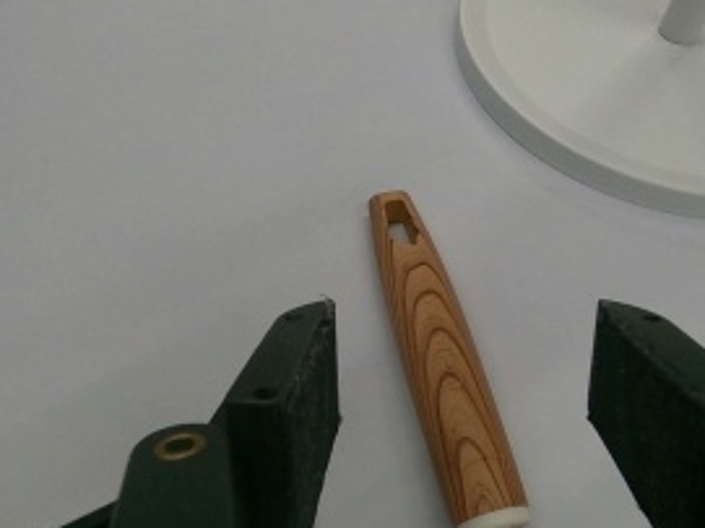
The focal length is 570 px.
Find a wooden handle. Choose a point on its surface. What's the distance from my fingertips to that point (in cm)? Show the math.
Where the fingertips would meet: pixel (454, 349), depth ≈ 11.4 cm
Wooden handle: pixel (453, 399), depth ≈ 15.4 cm
Ahead = object depth - fingertip depth = 15.4 - 11.4 = 4.0 cm
Right of the fingertips ≈ 0.3 cm
Down from the fingertips ≈ 1.6 cm
Distance = sqrt(ahead^2 + right^2 + down^2) = sqrt(4.0^2 + 0.3^2 + 1.6^2) = 4.3 cm
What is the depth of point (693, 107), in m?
0.244
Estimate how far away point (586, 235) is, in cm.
21.0
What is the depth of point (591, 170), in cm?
21.9
